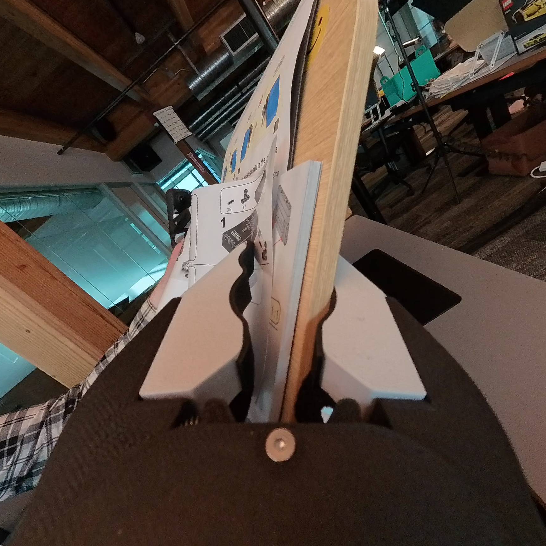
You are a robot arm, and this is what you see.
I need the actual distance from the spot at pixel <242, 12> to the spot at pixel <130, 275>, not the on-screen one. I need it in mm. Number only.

4696

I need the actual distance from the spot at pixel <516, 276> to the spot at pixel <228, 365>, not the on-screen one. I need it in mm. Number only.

371

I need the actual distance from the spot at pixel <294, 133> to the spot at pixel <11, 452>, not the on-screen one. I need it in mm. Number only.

595

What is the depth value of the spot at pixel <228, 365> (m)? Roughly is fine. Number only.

0.07

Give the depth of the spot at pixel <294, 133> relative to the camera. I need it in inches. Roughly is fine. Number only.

4

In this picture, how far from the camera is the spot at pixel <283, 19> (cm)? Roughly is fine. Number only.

394

